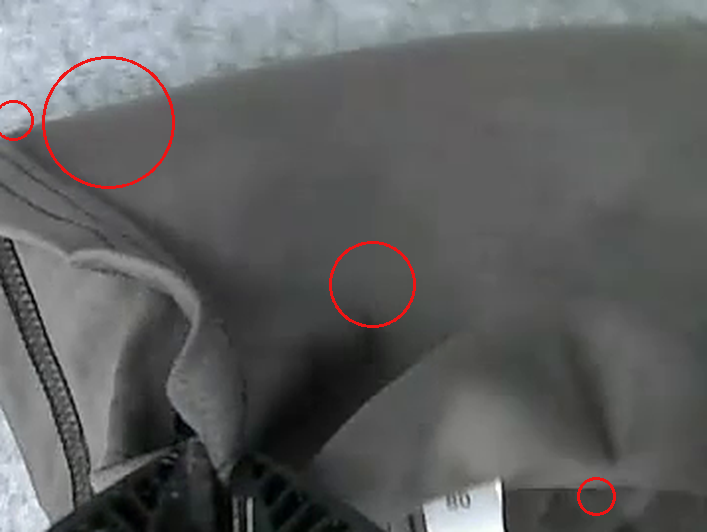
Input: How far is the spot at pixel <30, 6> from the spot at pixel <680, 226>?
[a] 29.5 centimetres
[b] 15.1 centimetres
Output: b
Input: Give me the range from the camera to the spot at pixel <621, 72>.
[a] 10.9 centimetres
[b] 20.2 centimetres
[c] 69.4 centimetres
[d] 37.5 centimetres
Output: b
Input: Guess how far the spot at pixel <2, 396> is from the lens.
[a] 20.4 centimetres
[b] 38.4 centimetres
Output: a
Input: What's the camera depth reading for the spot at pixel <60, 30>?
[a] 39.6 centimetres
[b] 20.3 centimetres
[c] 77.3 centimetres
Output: b
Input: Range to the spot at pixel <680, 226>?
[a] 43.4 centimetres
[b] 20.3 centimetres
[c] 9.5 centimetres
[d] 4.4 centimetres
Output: b
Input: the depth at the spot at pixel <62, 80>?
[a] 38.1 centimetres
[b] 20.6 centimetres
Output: b
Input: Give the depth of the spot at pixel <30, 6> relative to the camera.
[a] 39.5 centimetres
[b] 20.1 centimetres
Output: b
